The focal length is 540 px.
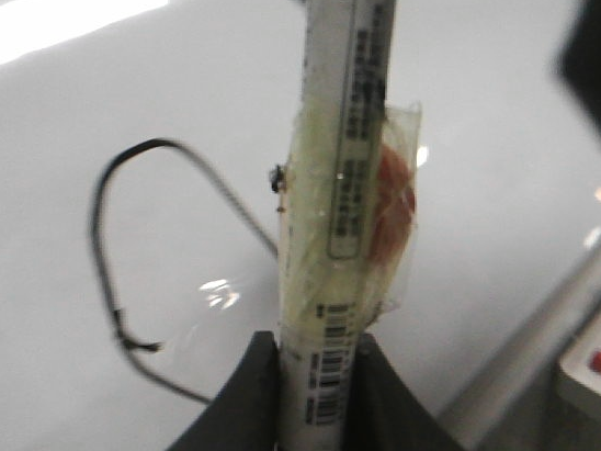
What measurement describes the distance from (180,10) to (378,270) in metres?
0.163

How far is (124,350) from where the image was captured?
17.7cm

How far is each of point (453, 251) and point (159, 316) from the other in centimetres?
13.8

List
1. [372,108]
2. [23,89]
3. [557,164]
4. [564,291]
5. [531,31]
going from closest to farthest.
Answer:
[372,108] < [23,89] < [564,291] < [557,164] < [531,31]

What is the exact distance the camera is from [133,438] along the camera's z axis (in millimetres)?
172

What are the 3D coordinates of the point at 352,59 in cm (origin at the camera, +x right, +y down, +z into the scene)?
(0.8, -2.5, 8.2)

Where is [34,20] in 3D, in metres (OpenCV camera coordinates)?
(-0.093, -0.072, 0.194)

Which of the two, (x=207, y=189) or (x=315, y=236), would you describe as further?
(x=207, y=189)

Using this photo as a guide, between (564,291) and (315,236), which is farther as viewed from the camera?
(564,291)

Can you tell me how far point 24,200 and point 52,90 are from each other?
1.60 inches

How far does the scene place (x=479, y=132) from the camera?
28.1 cm

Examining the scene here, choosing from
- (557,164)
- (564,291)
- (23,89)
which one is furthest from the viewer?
(557,164)

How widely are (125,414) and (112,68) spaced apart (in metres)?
0.121

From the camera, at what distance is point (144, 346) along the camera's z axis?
0.180m

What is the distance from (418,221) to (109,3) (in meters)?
0.156

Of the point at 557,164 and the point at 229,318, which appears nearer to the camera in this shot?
the point at 229,318

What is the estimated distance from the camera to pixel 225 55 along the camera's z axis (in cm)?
22.4

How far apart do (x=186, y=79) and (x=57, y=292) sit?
3.67 inches

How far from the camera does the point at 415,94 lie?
26.7 cm

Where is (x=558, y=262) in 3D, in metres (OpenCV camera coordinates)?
(0.135, 0.019, 0.282)

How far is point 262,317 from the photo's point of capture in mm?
201

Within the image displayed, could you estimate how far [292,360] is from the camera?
9.5 centimetres

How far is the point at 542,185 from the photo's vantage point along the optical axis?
0.293 metres
